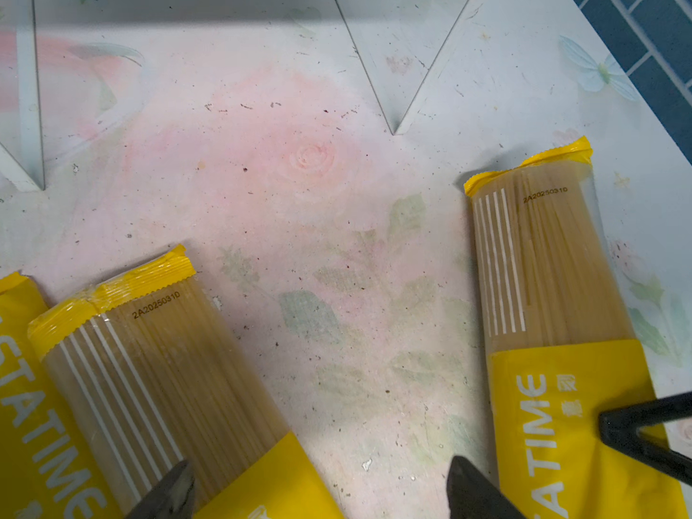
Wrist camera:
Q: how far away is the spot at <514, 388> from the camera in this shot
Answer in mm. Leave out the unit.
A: 196
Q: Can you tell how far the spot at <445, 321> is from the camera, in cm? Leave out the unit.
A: 25.0
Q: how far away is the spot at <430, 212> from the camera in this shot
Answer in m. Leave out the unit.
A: 0.286
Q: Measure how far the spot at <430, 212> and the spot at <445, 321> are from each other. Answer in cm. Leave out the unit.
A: 9.0
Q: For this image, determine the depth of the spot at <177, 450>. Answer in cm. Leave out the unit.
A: 14.9
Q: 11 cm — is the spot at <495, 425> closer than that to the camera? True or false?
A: False.
